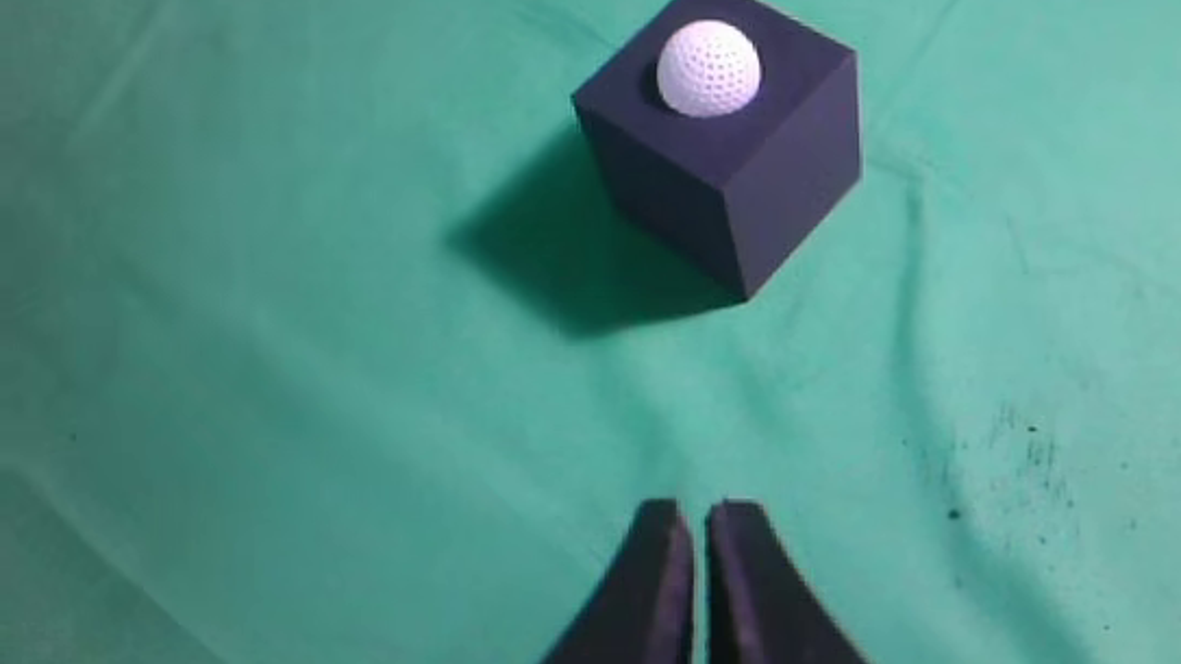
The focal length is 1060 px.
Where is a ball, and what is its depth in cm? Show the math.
Position in the image: (710, 70)
Edges: (657, 68), (760, 68)
Span in pixels = 760 - 657 = 103 px
Real span ≈ 3.9 cm
Distance from the camera = focal length × real span / span in pixels = 1060 × 3.9 / 103 = 40.1 cm
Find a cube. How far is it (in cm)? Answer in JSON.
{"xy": [751, 166], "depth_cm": 39.5}
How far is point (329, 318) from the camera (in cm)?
48.6
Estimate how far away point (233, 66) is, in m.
0.591
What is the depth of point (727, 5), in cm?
43.4
